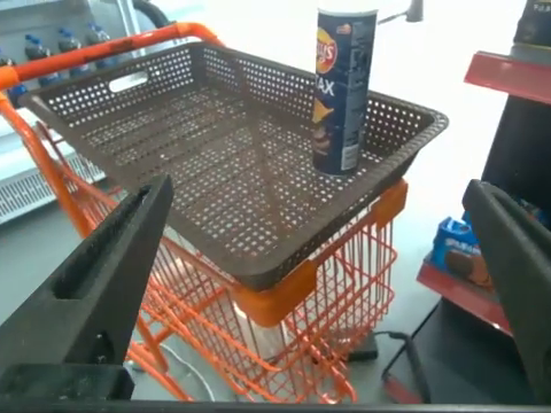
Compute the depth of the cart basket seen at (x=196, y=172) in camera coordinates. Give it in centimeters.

Around 52.9 cm.

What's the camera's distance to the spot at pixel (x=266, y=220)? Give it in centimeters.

About 46.1 cm.

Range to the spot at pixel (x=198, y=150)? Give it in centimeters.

Roughly 56.2 cm from the viewpoint.

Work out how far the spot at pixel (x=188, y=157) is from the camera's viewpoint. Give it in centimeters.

Looks like 55.3 cm.

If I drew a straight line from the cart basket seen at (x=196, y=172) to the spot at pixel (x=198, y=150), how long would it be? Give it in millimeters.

About 49 mm.

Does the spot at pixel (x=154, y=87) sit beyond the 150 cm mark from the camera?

no

